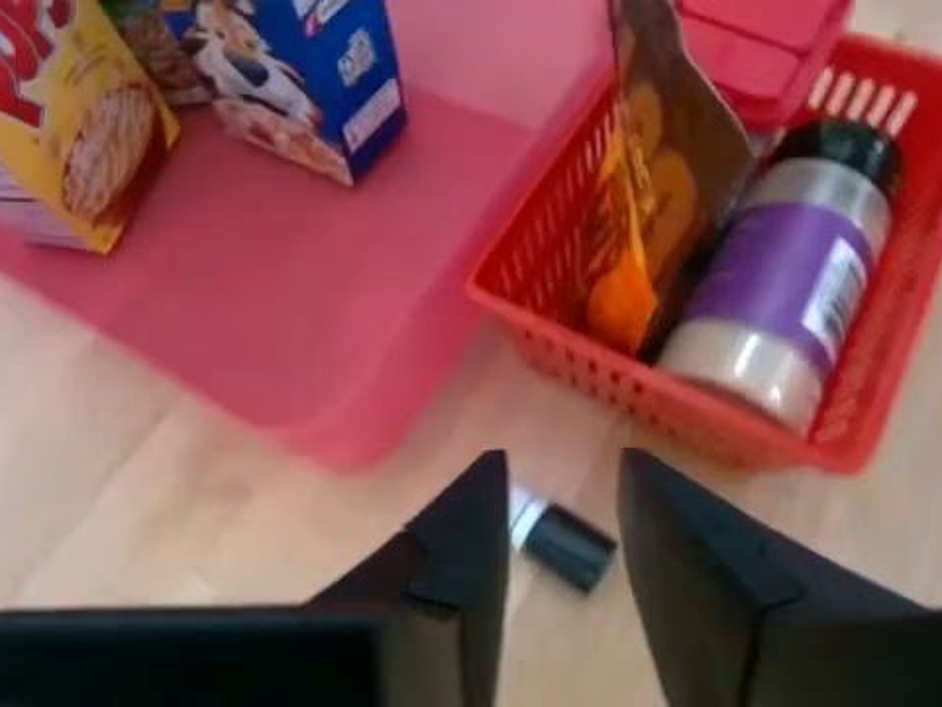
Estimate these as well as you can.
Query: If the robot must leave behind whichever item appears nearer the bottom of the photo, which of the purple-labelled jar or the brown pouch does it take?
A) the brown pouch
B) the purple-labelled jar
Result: A)
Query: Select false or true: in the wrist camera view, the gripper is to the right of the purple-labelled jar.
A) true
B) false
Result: B)
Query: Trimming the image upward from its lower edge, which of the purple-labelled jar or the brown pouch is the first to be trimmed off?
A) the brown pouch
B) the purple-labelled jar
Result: B)
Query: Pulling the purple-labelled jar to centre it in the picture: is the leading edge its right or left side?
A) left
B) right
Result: A)
